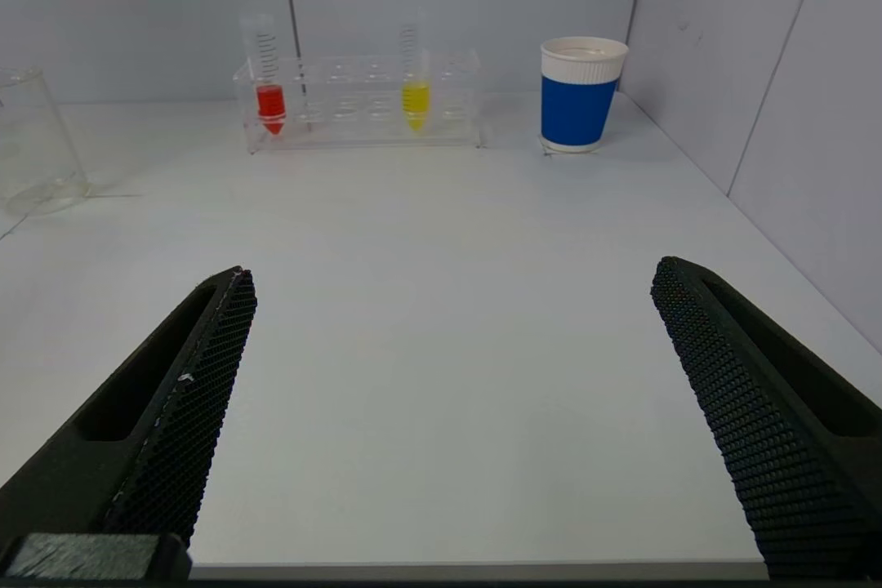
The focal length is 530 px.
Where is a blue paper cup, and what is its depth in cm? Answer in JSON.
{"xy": [581, 64], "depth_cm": 45.9}
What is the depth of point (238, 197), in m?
0.469
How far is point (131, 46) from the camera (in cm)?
64.9
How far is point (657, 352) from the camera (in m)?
0.305
